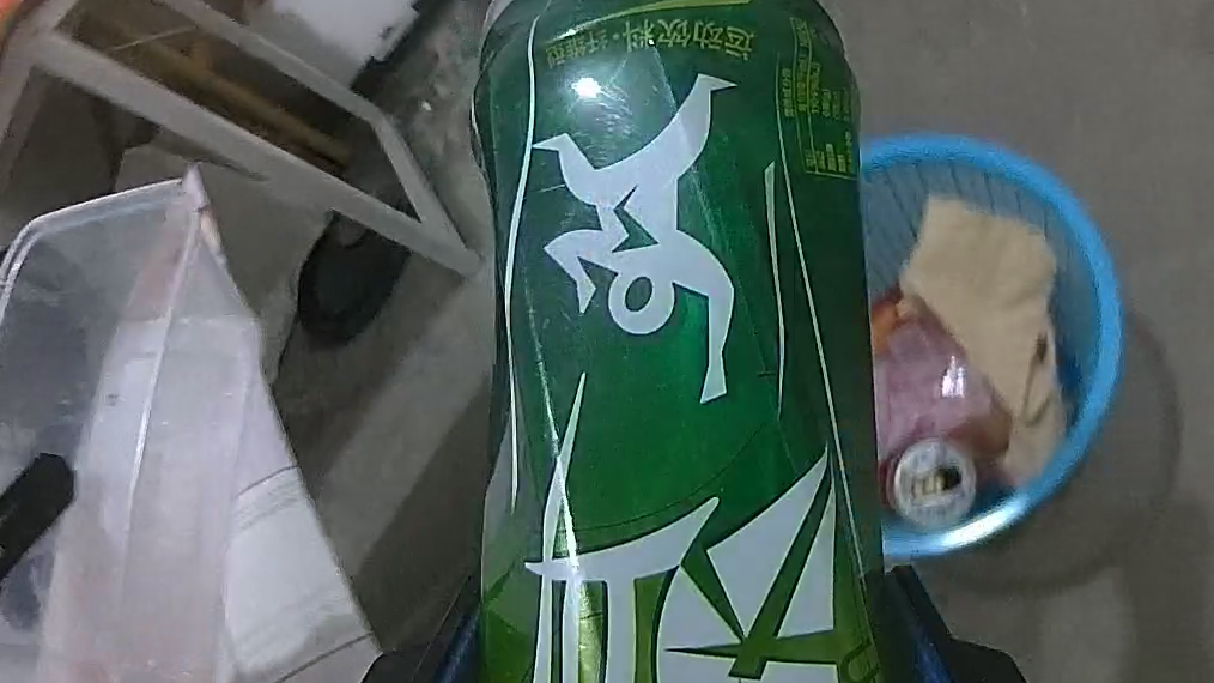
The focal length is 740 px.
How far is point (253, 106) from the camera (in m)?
1.148
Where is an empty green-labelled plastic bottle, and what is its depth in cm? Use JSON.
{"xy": [680, 384], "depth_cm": 9.1}
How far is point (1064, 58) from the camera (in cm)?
59.4
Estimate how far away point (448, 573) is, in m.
0.832
